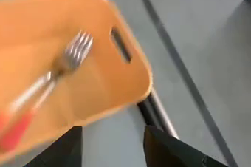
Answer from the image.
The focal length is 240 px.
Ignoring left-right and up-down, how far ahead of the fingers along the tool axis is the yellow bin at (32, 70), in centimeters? about 19.2 cm
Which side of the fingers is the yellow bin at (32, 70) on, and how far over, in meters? left 0.090 m
